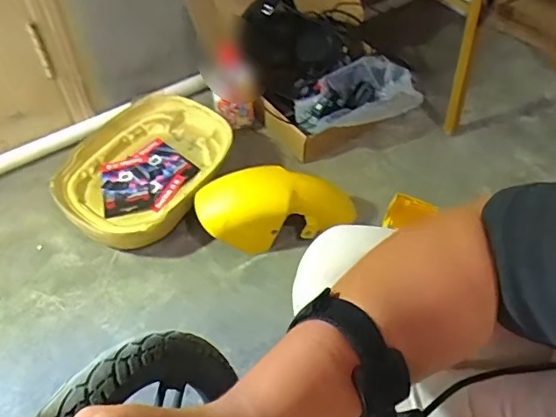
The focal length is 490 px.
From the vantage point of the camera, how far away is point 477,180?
46.62 inches

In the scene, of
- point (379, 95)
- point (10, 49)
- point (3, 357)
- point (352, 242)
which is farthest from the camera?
point (379, 95)

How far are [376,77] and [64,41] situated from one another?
2.306 feet

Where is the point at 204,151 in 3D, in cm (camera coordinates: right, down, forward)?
(-16.2, -12.5, 109.7)

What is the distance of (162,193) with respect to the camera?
1.032 m

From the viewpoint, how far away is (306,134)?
1.141 meters

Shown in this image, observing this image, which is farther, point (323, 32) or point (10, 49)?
point (323, 32)

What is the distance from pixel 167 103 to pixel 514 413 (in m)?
0.965

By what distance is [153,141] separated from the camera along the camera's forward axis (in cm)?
110.5

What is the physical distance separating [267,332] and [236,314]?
69 mm

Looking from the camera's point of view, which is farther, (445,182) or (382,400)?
(445,182)

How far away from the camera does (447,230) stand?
320 millimetres

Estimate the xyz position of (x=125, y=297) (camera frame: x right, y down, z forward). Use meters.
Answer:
(-0.292, 0.171, 0.950)

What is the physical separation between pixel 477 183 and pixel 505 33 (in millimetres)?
493

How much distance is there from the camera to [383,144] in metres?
1.236

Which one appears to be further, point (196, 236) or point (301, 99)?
point (301, 99)

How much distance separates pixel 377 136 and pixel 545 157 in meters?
0.396

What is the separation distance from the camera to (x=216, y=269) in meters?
0.989

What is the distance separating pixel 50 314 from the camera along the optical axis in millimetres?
929

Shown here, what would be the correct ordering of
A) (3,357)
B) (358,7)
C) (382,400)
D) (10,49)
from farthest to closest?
(358,7) > (10,49) > (3,357) > (382,400)

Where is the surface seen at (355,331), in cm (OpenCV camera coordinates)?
(4.4, 7.1, 28.4)

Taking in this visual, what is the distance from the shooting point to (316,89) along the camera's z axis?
1.193m

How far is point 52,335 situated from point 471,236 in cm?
82.8
